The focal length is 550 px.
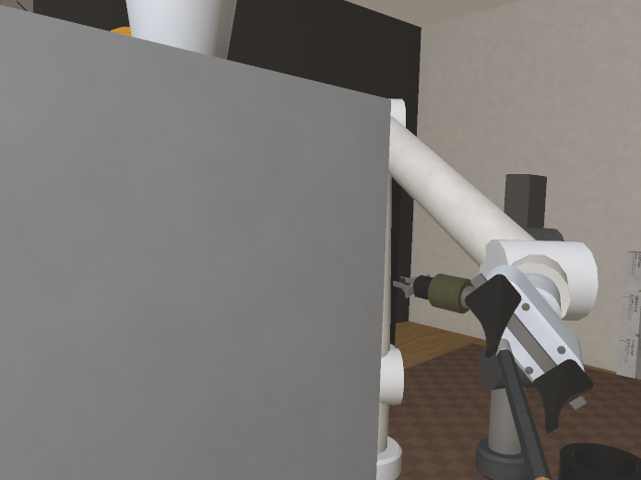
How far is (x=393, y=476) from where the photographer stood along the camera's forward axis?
2.361 ft

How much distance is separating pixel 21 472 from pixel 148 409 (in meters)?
0.066

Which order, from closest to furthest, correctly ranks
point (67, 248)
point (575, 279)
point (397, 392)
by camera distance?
point (67, 248), point (575, 279), point (397, 392)

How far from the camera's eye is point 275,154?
357mm

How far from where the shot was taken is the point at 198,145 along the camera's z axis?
1.042 feet

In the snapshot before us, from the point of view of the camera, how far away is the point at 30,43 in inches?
9.97

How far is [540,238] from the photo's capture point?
2.224 feet

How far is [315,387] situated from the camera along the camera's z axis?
1.314 ft

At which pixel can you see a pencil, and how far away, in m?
[525, 424], 0.238 m

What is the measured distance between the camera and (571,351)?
0.340 meters

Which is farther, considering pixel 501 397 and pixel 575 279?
pixel 501 397

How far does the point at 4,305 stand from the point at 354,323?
24.4 cm

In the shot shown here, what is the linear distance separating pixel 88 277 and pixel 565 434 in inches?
33.48

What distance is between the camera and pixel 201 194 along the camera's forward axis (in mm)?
321

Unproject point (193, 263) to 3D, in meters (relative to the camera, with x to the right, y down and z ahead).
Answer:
(-0.074, 0.014, 0.321)

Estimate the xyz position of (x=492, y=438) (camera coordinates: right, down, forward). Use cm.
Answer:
(23.6, 27.1, 74.4)

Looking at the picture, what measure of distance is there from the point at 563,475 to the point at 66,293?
0.660m
